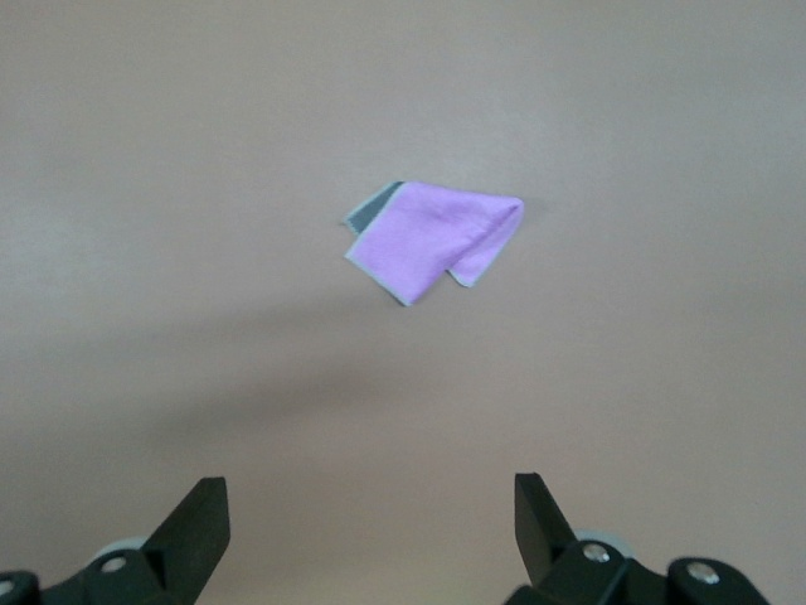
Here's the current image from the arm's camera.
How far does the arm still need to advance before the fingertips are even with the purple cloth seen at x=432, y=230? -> About 43.1 centimeters.
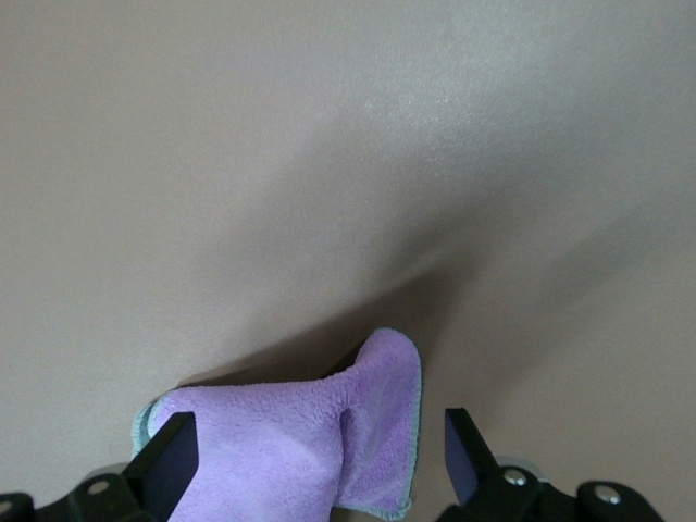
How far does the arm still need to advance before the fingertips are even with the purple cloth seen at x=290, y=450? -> About 4.1 centimeters.
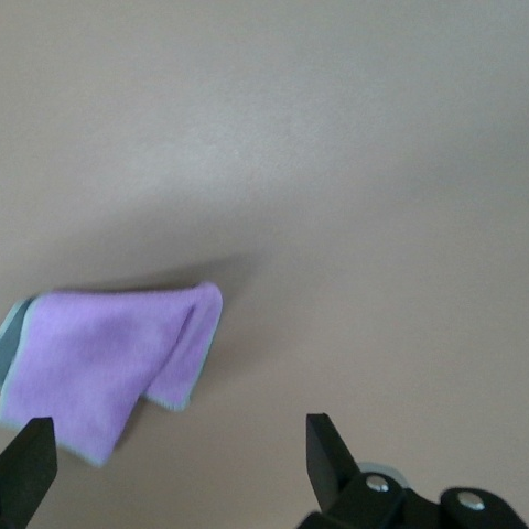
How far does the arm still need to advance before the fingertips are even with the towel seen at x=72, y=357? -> About 17.8 centimeters.
